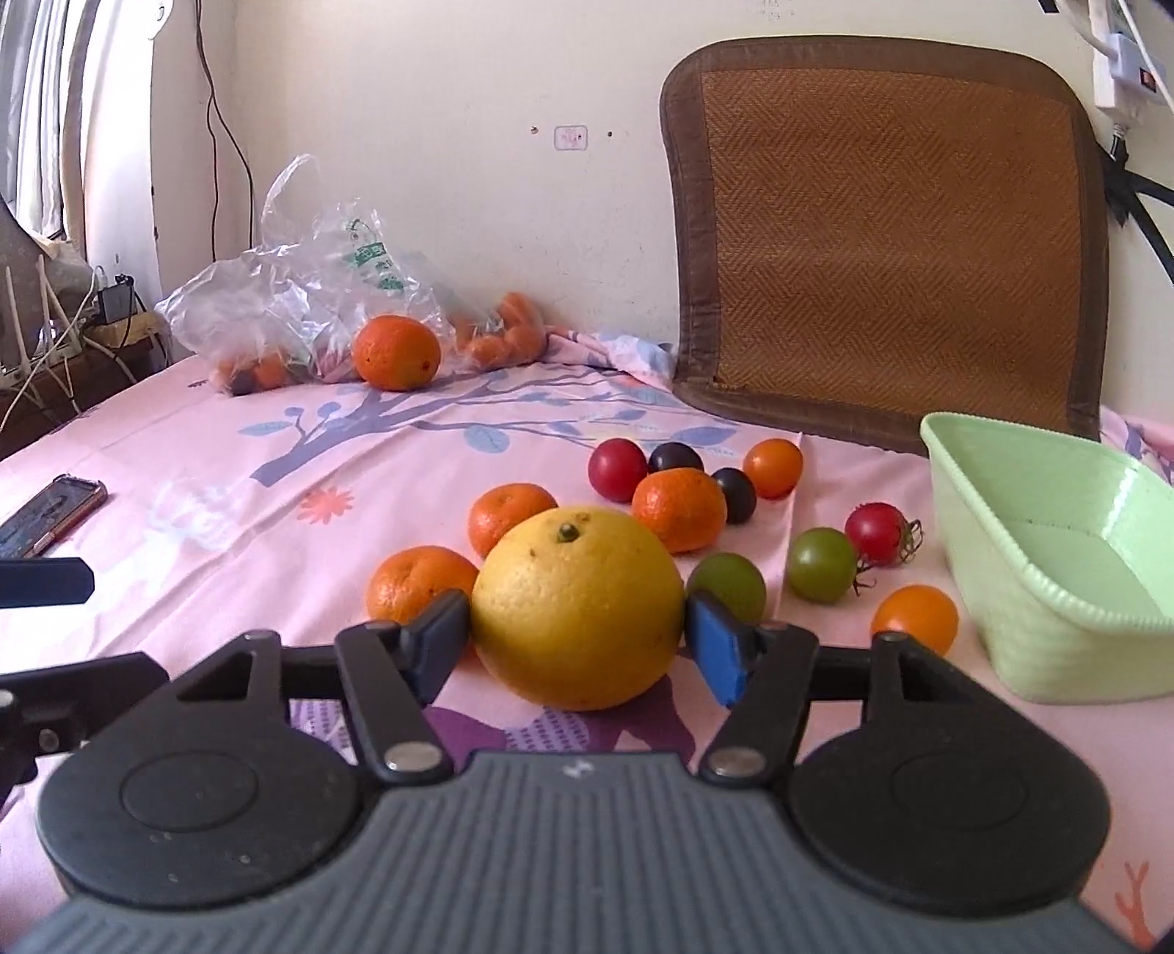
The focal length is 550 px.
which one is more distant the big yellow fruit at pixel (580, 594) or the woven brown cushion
the woven brown cushion

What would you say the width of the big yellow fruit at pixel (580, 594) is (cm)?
5.2 centimeters

